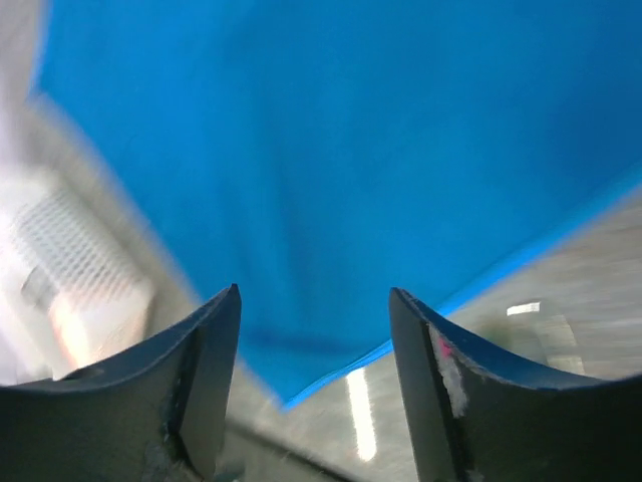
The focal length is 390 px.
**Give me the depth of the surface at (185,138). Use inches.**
~14.2in

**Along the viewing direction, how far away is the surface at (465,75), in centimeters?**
~20.2cm

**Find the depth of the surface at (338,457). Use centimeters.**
~38.8cm

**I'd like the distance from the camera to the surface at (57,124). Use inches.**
~20.2in

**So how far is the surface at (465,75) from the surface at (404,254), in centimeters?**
~11.3cm

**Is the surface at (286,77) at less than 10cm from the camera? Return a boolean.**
False

